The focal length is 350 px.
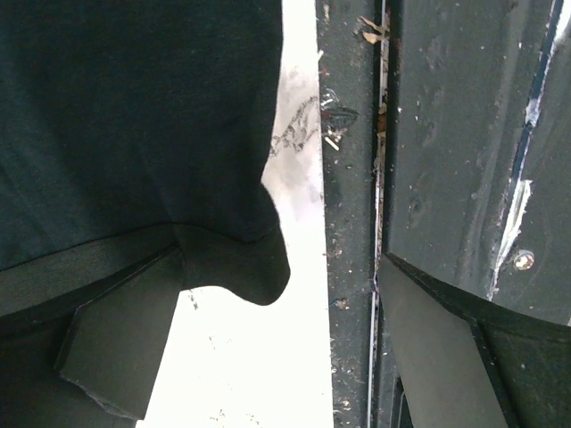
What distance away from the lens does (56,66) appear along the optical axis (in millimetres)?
108

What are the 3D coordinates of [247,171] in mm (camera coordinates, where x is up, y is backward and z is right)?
(18, -134, -15)

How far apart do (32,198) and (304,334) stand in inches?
5.62

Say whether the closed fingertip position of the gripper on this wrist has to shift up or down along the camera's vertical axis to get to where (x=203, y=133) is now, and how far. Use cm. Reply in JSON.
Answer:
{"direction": "up", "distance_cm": 4.9}

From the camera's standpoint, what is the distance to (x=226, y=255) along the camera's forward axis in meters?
0.147

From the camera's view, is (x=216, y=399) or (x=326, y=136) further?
(x=216, y=399)

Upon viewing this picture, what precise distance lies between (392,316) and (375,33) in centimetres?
11.0

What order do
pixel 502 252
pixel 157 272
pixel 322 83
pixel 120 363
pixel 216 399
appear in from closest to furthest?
pixel 120 363 → pixel 157 272 → pixel 322 83 → pixel 502 252 → pixel 216 399

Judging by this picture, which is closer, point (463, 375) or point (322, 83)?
point (463, 375)

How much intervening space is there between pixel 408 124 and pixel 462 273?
9.4cm

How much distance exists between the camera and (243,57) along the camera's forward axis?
11.3cm

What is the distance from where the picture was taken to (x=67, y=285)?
140mm

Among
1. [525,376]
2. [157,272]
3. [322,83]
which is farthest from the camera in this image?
[322,83]

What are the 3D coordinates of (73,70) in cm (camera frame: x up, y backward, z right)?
(4.7, -10.9, -6.8)

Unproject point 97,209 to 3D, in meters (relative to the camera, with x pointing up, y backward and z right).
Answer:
(0.003, -0.131, -0.072)

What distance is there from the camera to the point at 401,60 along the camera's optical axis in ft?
0.436

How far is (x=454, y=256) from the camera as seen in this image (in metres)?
0.184

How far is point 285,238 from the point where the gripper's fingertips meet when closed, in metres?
0.016

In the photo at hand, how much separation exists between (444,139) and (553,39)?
52 mm

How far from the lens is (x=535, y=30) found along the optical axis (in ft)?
0.435

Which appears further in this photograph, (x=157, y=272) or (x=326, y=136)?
(x=326, y=136)

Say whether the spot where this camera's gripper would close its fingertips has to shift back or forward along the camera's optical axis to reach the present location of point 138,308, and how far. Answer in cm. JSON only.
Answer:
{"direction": "back", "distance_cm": 4.2}

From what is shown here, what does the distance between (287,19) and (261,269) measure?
0.321ft

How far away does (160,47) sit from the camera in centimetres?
10.9

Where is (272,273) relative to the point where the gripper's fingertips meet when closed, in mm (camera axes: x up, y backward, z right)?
(-6, -9, -1)

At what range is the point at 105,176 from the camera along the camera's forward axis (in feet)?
0.412

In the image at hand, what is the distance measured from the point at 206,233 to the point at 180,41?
0.231ft
